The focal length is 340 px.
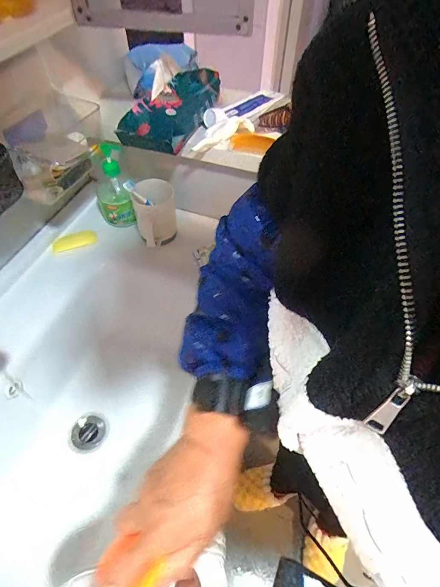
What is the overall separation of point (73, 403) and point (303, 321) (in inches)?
20.80

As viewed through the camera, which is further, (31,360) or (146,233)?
(146,233)

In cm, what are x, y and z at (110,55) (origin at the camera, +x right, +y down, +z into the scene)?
(-21.8, -47.3, 67.2)

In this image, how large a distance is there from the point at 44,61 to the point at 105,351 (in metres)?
0.485

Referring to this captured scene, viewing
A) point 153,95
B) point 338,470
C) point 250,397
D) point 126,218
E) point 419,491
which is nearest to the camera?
point 419,491

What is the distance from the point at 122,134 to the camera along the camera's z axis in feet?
1.808

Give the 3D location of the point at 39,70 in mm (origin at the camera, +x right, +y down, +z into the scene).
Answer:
(-277, -343, 519)

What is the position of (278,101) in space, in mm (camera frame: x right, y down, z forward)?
(119, -388, 684)

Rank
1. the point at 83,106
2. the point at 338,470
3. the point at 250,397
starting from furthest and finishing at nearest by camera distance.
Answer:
the point at 83,106, the point at 250,397, the point at 338,470

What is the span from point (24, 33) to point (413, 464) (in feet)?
1.888

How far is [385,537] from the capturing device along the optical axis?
19.8 cm

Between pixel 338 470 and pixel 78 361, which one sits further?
pixel 78 361

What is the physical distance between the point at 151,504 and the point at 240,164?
54.1 centimetres

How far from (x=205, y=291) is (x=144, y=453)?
14.29 inches

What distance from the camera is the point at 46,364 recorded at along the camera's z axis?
0.593 metres

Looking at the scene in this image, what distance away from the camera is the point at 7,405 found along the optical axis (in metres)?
0.554

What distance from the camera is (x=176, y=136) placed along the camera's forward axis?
559 millimetres

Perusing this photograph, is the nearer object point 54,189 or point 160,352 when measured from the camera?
point 54,189

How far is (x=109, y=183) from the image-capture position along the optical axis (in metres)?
0.673

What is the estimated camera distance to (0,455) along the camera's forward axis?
1.779ft

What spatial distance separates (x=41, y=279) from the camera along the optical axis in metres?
0.620

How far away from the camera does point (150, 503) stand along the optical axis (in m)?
0.290

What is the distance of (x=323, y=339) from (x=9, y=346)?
527 mm
